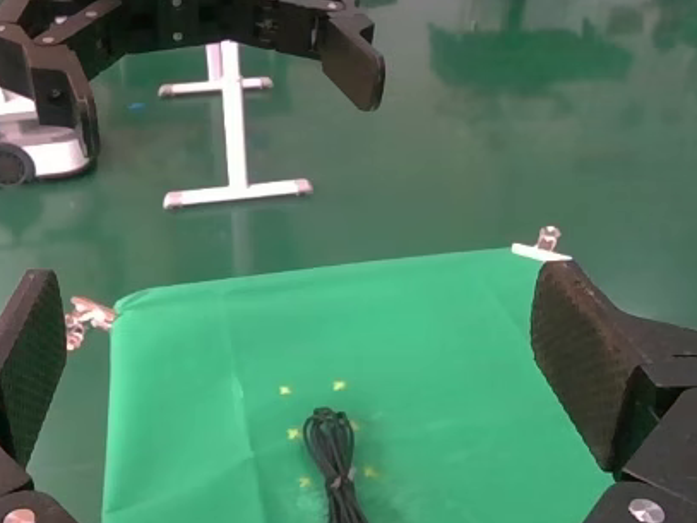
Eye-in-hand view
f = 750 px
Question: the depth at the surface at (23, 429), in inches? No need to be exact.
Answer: That's 5 inches.

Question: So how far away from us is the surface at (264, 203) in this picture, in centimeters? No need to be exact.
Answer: I'd say 203 centimeters.

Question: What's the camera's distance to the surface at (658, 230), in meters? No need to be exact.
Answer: Close to 1.97 meters.

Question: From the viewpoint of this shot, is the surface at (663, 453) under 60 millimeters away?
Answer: Nope.

